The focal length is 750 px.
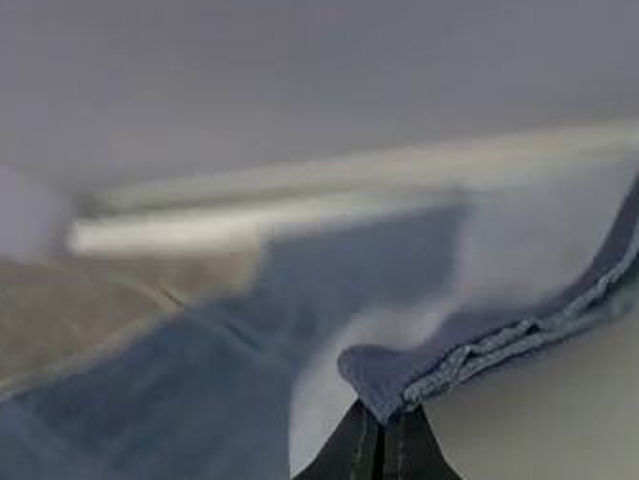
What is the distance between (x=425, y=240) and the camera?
0.56 meters

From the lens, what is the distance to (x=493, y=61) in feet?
1.51

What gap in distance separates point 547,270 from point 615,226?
0.174 ft

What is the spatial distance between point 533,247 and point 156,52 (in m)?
0.29

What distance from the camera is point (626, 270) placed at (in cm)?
45.2

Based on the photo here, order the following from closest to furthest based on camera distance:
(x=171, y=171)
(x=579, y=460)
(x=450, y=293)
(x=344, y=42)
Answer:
(x=579, y=460)
(x=344, y=42)
(x=450, y=293)
(x=171, y=171)

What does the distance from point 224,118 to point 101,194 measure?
0.863ft

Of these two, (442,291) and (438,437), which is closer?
(438,437)

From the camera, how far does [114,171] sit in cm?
74.8

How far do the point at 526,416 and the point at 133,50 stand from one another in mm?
356

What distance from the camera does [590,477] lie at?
1.364ft

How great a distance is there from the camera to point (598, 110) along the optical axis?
19.04 inches

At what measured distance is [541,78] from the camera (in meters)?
0.47

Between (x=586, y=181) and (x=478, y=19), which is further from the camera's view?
(x=586, y=181)

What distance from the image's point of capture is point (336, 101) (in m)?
0.54

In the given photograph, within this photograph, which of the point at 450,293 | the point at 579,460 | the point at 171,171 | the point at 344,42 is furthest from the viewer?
the point at 171,171

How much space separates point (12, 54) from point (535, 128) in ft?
1.23

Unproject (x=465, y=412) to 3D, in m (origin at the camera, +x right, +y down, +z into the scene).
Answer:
(0.096, 0.114, 0.481)

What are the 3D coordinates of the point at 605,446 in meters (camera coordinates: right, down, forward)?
(0.169, 0.122, 0.417)

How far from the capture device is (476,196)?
0.55m

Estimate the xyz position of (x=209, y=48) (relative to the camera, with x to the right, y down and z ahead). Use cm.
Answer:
(-7.0, -12.3, 51.4)

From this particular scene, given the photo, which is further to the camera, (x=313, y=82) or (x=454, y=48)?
(x=313, y=82)

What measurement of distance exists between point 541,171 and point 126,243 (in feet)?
1.47
